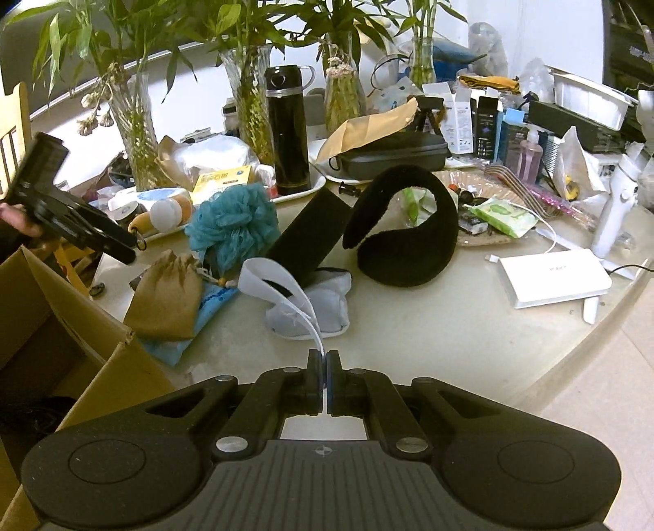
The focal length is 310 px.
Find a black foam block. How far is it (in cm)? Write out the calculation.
Location: (311, 237)
Edges: (293, 220), (330, 250)
Size in pixels = sqrt((330 - 293)^2 + (250 - 220)^2) = 48 px
Actual size ≈ 4.4 cm
Distance = focal length * actual size / size in pixels = 310 * 4.4 / 48 = 28.4 cm
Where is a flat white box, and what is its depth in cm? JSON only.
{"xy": [552, 282], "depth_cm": 29.9}
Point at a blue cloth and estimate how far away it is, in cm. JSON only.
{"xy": [204, 311], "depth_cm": 33.1}
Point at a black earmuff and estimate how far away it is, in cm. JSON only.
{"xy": [409, 233], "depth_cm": 40.8}
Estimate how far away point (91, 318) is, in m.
0.127
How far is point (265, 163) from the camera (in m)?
0.623
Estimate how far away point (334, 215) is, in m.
0.287
